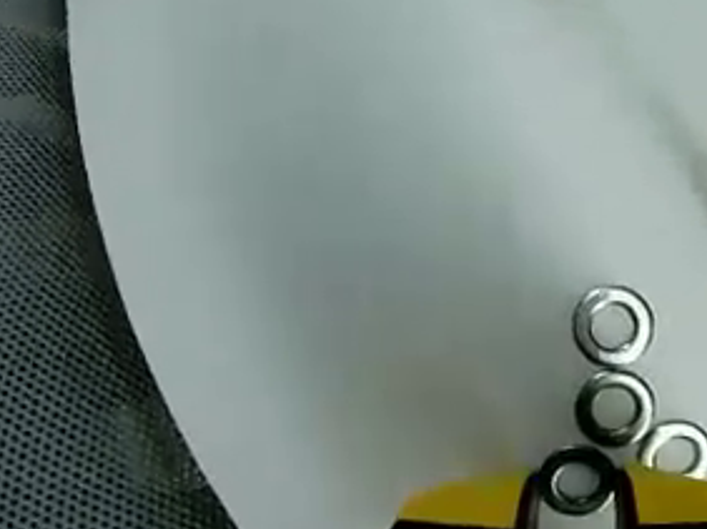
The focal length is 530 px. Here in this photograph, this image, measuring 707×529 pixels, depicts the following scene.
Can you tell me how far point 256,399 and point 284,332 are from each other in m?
0.02

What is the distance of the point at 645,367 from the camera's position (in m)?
0.11

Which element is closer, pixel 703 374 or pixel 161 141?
pixel 703 374

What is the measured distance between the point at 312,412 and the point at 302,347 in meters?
0.02

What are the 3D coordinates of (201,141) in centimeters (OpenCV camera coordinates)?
(-4.9, -3.5, 15.6)

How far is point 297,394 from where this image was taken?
139 mm

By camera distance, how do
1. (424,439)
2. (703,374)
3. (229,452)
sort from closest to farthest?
(703,374) → (424,439) → (229,452)

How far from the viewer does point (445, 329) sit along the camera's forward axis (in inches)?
4.96

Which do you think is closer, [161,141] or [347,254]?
[347,254]

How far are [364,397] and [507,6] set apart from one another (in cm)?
10.9

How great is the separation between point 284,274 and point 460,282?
4.7 cm

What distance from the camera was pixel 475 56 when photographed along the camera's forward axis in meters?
0.13

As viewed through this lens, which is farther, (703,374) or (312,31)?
(312,31)

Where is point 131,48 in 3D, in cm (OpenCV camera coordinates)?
(-8.9, -7.4, 17.4)

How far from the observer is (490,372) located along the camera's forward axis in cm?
12.2

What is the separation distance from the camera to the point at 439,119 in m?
0.13

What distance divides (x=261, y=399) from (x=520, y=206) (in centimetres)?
8.6

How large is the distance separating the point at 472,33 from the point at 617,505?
0.393 feet

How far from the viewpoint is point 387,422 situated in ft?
0.43

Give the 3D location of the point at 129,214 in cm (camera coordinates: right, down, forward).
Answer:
(-7.7, -1.5, 16.5)

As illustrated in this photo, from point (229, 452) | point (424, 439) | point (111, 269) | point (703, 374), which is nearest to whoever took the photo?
point (703, 374)

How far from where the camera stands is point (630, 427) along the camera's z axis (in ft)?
0.35

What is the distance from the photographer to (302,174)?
142mm
